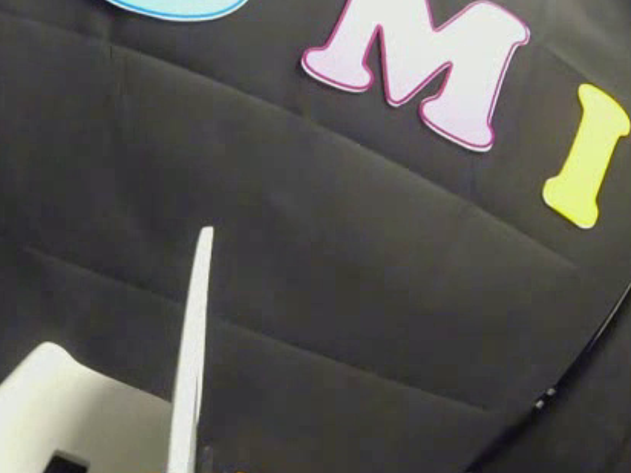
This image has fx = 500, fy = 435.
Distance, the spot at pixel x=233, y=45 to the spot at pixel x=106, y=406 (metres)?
0.588
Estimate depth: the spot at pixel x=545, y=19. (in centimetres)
80.6
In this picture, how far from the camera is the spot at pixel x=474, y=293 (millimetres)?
889
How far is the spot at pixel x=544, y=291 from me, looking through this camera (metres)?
0.933
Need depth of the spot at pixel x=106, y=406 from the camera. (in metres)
0.431
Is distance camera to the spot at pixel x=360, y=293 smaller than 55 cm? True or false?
False.
